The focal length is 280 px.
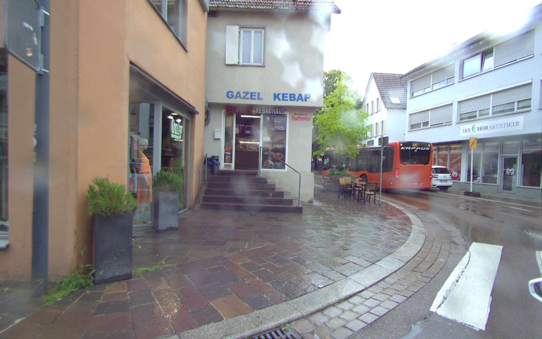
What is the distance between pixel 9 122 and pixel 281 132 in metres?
7.96

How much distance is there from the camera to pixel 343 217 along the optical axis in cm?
770

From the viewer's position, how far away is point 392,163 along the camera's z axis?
1627 cm

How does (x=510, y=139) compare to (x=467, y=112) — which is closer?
(x=467, y=112)

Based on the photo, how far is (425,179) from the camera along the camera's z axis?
52.7 feet

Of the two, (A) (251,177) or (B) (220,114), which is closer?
(A) (251,177)

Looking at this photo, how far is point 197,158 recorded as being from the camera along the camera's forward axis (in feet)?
28.8

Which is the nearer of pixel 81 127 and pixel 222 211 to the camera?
pixel 81 127

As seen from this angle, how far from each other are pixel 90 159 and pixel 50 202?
0.64 m

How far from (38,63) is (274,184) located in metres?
8.00

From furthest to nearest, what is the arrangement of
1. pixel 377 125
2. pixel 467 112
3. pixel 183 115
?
pixel 377 125
pixel 467 112
pixel 183 115

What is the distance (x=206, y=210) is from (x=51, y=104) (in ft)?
17.5

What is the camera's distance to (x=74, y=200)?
10.8ft

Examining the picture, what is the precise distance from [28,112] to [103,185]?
1.07 metres

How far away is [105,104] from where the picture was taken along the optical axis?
383 centimetres

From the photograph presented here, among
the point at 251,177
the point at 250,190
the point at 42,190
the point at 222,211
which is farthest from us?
the point at 251,177

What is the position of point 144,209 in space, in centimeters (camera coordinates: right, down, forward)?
(-273, 77, 589)

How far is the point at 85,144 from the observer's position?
136 inches

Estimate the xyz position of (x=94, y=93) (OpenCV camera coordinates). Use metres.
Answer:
(-2.31, -0.97, 3.59)

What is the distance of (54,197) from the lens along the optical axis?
10.7 ft

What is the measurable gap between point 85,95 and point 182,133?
15.6ft

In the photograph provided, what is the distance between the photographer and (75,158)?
329 centimetres

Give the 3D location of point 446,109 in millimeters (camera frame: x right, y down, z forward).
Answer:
(12506, -4277, 20061)
